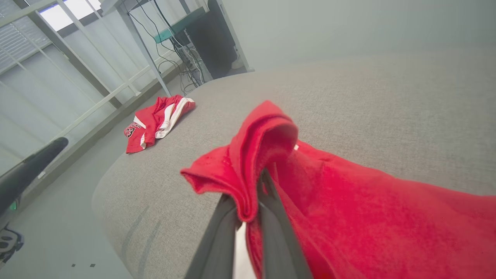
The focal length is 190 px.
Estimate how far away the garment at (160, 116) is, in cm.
47.4
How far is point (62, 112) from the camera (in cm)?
181.1
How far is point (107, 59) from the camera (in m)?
1.999
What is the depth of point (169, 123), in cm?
43.6
